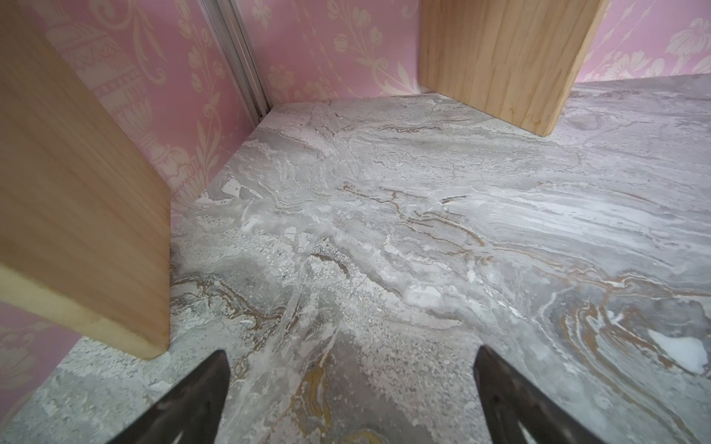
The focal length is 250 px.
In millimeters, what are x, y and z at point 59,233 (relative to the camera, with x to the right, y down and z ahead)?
(-150, 7, 127)

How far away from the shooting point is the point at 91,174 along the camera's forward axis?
175 millimetres

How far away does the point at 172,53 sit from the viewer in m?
0.31

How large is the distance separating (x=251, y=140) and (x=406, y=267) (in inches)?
11.25

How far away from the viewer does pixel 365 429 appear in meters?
0.13

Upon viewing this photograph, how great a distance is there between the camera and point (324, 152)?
0.30m

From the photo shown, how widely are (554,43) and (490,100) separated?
78mm

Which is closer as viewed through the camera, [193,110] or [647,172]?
[647,172]

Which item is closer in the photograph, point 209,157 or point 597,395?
point 597,395

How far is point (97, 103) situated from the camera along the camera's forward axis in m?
0.23

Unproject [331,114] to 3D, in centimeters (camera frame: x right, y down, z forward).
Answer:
(-3.1, -14.4, 36.9)

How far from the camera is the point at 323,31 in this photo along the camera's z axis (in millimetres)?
373

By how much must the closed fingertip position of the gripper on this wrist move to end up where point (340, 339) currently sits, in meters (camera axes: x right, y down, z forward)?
(-0.008, 0.021, 0.063)

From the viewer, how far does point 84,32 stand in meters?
0.23

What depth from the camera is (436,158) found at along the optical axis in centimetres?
26.4

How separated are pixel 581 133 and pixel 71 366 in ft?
1.55

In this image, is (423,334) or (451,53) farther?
(451,53)

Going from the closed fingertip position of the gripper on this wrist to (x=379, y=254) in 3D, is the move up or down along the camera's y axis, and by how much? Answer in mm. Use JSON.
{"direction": "up", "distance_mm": 24}

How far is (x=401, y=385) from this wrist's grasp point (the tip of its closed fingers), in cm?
6.2

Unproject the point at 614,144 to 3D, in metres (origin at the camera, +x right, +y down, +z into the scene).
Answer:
(0.248, -0.065, 0.235)

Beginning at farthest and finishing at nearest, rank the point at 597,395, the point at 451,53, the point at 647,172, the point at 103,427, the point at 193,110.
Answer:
1. the point at 193,110
2. the point at 451,53
3. the point at 647,172
4. the point at 103,427
5. the point at 597,395

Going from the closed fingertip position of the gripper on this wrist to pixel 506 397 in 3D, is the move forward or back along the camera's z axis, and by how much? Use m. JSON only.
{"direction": "back", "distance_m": 0.019}

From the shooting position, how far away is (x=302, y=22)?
1.214ft

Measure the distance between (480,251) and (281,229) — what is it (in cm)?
16.7

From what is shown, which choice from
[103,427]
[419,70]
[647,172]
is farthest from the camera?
[419,70]

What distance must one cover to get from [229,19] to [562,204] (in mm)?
463

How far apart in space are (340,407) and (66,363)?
200mm
